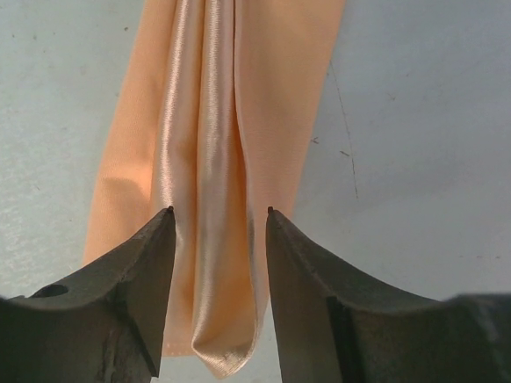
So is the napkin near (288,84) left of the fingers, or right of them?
right

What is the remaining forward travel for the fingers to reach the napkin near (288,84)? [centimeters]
6

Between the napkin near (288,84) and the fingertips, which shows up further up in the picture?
the napkin near (288,84)

